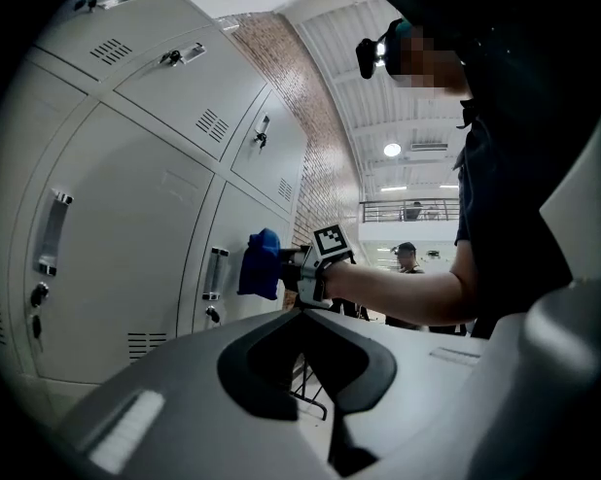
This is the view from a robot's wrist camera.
Point to a blue cloth. (Use "N/A" if it's out of view.) Answer: (260, 265)
Give the 3D distance separating the surface at (374, 243) and the surface at (396, 119). (Unit: m) Leave out the unit. Answer: 3.59
